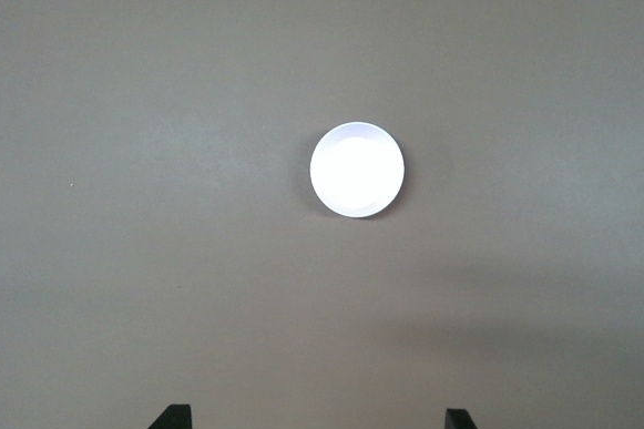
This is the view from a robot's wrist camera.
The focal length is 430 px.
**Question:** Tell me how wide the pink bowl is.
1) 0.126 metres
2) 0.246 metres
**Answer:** 1) 0.126 metres

